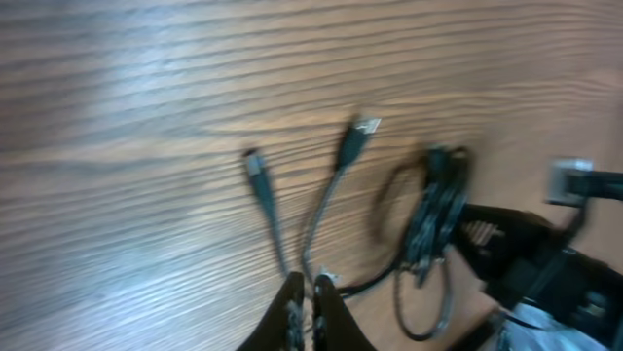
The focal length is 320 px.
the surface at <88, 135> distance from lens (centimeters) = 14.8
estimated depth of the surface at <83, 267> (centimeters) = 16.1
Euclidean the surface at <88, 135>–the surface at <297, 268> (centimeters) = 16.4
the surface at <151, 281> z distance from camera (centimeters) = 18.3
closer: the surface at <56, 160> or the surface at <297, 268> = surface at <56, 160>
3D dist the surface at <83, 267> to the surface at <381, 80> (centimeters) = 22.5
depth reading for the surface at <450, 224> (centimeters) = 27.5
